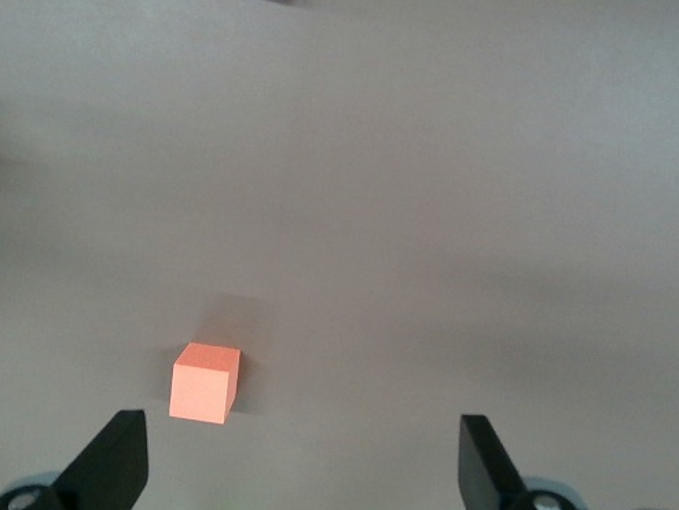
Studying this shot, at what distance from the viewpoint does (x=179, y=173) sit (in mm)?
575

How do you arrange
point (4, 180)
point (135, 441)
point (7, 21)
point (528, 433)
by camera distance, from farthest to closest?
1. point (528, 433)
2. point (4, 180)
3. point (7, 21)
4. point (135, 441)

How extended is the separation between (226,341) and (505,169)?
0.369 metres

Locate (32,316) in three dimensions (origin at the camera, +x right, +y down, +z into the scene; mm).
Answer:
(-358, 72, 622)

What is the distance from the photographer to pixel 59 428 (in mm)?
660

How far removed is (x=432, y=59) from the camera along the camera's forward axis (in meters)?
0.539

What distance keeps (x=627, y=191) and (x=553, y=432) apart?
0.298 m

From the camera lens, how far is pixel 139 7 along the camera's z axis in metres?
0.531

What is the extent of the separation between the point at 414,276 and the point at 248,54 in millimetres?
299

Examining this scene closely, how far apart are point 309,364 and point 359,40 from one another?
1.200 ft

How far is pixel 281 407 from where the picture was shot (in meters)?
0.646

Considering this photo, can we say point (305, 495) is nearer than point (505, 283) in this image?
No

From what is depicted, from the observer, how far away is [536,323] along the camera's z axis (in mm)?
611

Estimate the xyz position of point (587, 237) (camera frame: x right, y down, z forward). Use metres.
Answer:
(0.274, -0.020, 0.584)

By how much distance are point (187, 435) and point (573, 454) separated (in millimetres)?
472

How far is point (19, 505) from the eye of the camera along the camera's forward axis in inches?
4.15

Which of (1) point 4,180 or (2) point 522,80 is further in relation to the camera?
(1) point 4,180

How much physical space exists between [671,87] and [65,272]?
69.1 centimetres

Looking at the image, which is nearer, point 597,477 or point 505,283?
point 505,283

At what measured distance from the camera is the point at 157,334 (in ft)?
2.050

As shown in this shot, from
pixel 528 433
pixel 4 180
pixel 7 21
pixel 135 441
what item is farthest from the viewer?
pixel 528 433

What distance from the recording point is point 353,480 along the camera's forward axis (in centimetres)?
67.0

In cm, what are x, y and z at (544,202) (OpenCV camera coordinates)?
(22.4, -5.7, 57.5)
